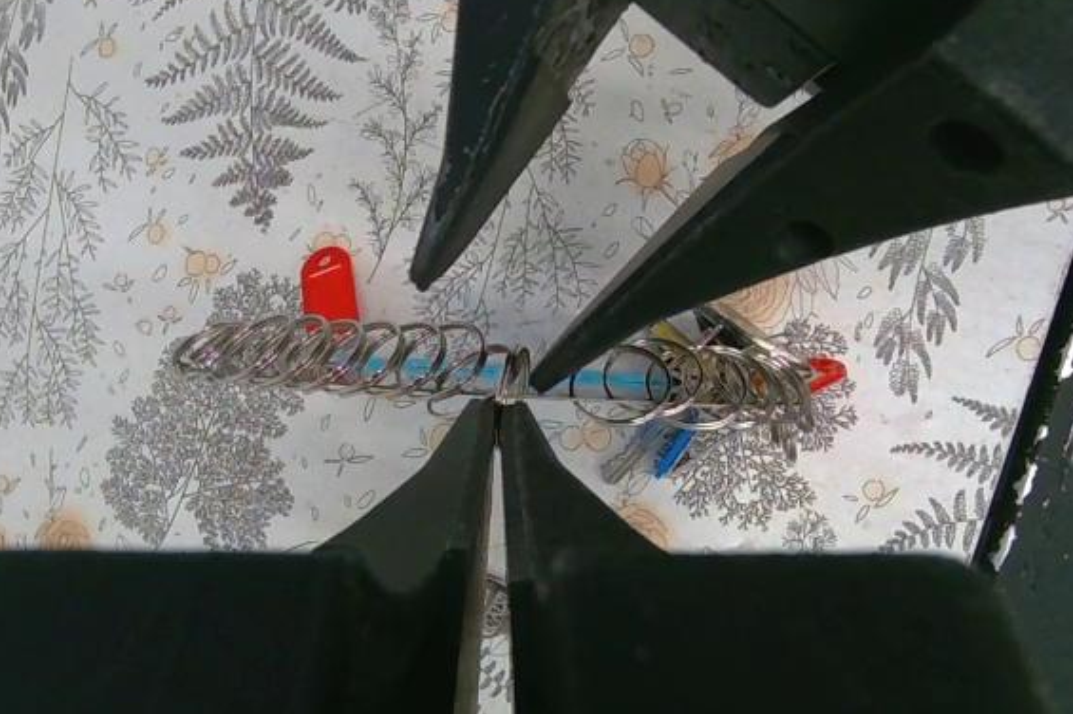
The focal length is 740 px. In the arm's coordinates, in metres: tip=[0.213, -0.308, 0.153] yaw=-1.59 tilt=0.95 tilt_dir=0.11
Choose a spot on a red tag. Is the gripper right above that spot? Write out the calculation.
Red tag: at (327, 280)
Going straight down, the gripper lands at: (562, 389)
Gap right in the picture ~ -0.094 m
Gap up in the picture ~ 0.042 m
Picture right, in the arm's axes = (cos(yaw), sin(yaw)) = (cos(-1.59), sin(-1.59)) = (-0.019, -1.000)
Picture up, in the arm's axes = (-sin(yaw), cos(yaw)) = (1.000, -0.019)
Move = gap right * picture right + gap up * picture up = -0.094 * (-0.019, -1.000) + 0.042 * (1.000, -0.019) = (0.044, 0.093) m
New position = tip + move = (0.213, -0.308) + (0.044, 0.093) = (0.257, -0.215) m
Distance to move = sqrt(0.044**2 + 0.093**2) = 0.103 m
Lined up (within 0.02 m)? 0.103 >= 0.02, so no
